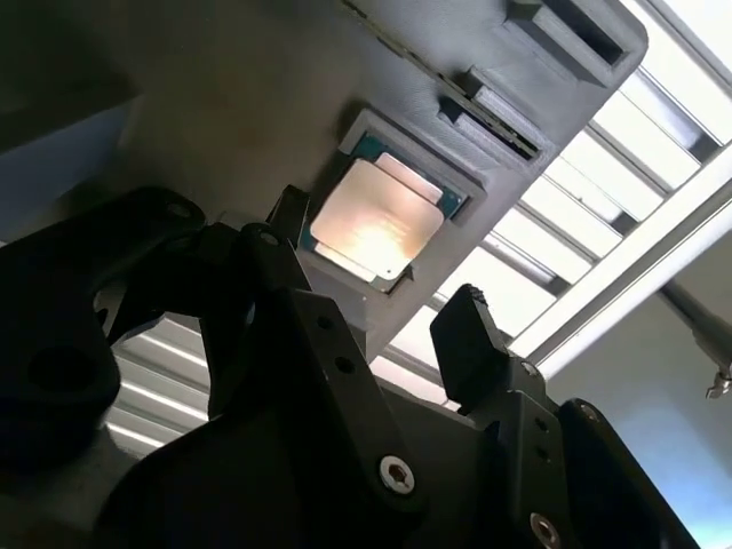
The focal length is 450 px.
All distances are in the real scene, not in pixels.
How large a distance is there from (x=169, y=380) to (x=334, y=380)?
0.21 metres

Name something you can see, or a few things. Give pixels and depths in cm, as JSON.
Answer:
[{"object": "cpu", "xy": [375, 217], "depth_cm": 17.3}]

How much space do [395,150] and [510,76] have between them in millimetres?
48

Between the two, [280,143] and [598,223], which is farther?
[598,223]

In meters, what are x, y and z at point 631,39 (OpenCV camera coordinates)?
(0.080, -0.070, 0.134)

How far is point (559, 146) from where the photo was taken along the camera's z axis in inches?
6.80

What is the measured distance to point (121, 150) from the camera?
17.3 centimetres

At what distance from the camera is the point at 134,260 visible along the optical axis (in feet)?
0.28

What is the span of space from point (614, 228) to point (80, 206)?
0.757ft

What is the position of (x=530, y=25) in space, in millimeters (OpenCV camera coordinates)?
(51, -76, 138)

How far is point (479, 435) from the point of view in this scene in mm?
90

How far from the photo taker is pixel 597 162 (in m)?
0.18

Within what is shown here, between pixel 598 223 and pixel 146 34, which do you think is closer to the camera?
pixel 146 34

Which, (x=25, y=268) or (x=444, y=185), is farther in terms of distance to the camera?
(x=444, y=185)

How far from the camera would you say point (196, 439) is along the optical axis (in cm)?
6.5

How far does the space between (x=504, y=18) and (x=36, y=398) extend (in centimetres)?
16.4

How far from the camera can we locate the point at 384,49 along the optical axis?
156 mm

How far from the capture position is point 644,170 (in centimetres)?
18.8
